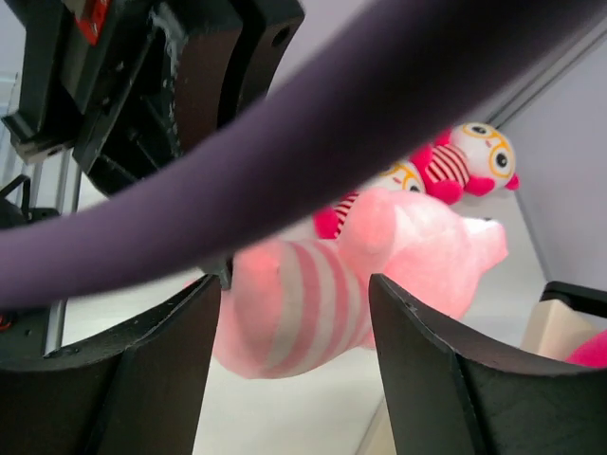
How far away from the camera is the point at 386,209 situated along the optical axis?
171 millimetres

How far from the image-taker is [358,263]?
17.5 centimetres

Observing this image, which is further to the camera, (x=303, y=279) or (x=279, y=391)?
(x=279, y=391)

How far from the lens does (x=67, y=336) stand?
16.10 inches

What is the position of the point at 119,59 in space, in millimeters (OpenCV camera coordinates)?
(-46, -43, 92)

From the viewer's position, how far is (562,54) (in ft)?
1.92

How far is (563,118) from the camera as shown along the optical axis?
604 mm

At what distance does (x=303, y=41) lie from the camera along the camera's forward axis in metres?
0.51

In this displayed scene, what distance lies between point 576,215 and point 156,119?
678mm

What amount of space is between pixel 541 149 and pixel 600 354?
0.51 meters

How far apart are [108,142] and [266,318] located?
0.280ft

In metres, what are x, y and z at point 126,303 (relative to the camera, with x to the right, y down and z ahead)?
(-0.209, 0.087, 0.437)

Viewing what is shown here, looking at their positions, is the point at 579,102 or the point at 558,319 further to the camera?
the point at 579,102

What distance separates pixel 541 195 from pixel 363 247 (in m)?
0.62

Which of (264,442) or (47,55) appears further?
(264,442)

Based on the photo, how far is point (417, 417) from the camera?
9.0 centimetres

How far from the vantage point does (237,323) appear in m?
0.15
